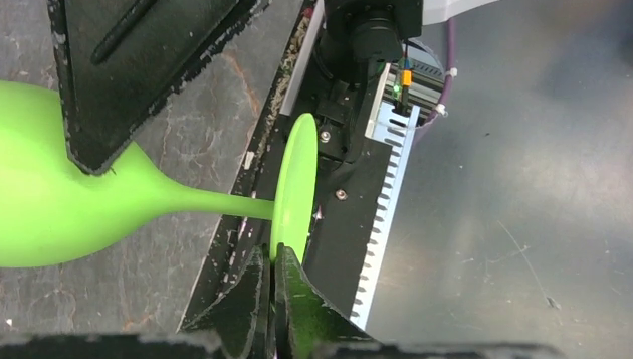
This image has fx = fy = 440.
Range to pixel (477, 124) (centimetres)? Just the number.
44.9
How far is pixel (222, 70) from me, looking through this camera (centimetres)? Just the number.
40.3
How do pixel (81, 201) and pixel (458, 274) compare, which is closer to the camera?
pixel (81, 201)
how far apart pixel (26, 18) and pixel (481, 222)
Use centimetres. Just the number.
45.4
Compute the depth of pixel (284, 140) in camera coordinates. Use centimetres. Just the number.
40.0
